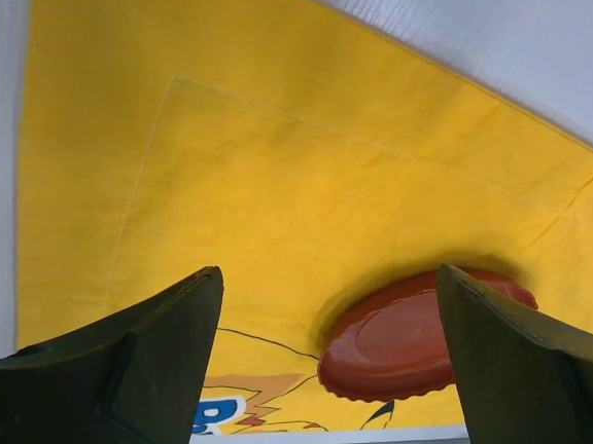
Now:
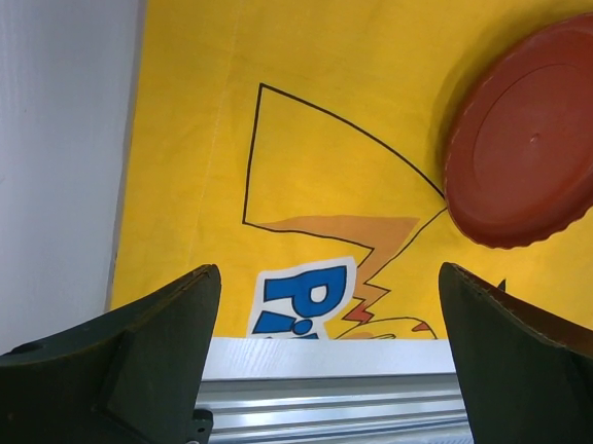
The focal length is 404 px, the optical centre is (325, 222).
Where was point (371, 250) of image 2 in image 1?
[258, 392]
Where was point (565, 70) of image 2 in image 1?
hidden
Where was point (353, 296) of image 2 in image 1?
[244, 412]
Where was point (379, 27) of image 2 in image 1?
[253, 280]
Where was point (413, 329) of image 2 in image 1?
[304, 427]
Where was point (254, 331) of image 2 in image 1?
hidden
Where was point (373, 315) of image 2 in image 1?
[265, 421]
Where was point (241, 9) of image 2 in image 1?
[113, 277]
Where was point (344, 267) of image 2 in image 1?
[233, 400]
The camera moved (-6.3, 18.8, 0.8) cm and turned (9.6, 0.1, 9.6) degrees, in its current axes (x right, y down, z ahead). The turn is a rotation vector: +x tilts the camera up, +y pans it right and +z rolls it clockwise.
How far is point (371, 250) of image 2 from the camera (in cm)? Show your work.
Match in image 1: (258, 392)
Lens distortion: small
Corrected for the turn = (258, 392) rotated by (-9.6, -0.1, -9.6) degrees = (289, 488)
Parallax in y = 488 - 250 = 238 px
Pixels from centre = 488 - 222 = 266 px
Depth = (focal length · move down - pixels from centre · move ahead) / parallax = (404 · 18.8 - 266 · 0.8) / 238 = (7595.2 - 212.8) / 238 = 7382.4 / 238 = 31.0 cm
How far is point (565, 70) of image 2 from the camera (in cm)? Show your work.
Match in image 1: hidden, so can't triangulate
Depth ≈ 27.2 cm
